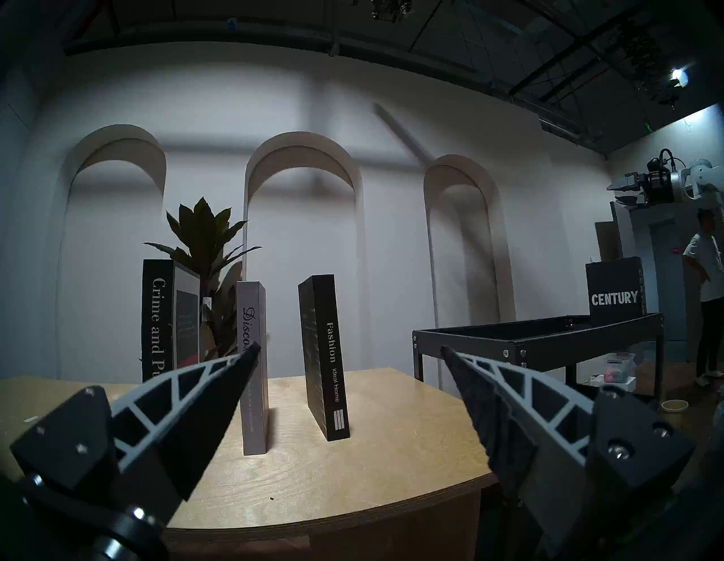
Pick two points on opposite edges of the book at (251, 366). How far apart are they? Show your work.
Actual size ≈ 23.8 cm
Opposite edges: (250, 281), (254, 454)
Size in pixels = √((254 - 250)² + (454 - 281)²) = 173 px
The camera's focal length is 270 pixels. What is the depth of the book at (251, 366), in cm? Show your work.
Distance = focal length × actual size / size in pixels = 270 × 23.8 / 173 = 37.1 cm
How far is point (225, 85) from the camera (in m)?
1.734
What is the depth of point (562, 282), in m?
2.376
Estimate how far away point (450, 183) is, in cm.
240.0
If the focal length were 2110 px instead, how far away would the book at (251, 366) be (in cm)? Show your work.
Distance = focal length × actual size / size in pixels = 2110 × 23.8 / 173 = 290.3 cm
